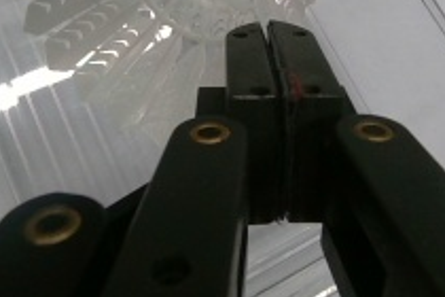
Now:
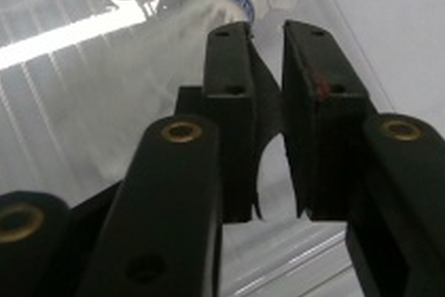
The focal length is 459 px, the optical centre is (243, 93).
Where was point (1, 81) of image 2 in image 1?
[32, 101]
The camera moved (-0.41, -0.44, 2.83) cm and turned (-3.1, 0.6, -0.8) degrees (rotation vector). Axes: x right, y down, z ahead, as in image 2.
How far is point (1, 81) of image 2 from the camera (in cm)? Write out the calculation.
Same point in image 1: (32, 101)
Lens distortion: small
Corrected for the turn = (32, 101) rotated by (3.1, -0.6, 0.8) degrees = (26, 73)
Shift in x = 26 − 1 = 25 px
Pixels from centre = 26 − 243 = -217 px
Depth = (focal length × move right − pixels from centre × move ahead) / shift = (459 × (-0.41) − (-217) × 2.83) / 25 = (-188.19 − (-614.11)) / 25 = 425.92 / 25 = 17.0 cm
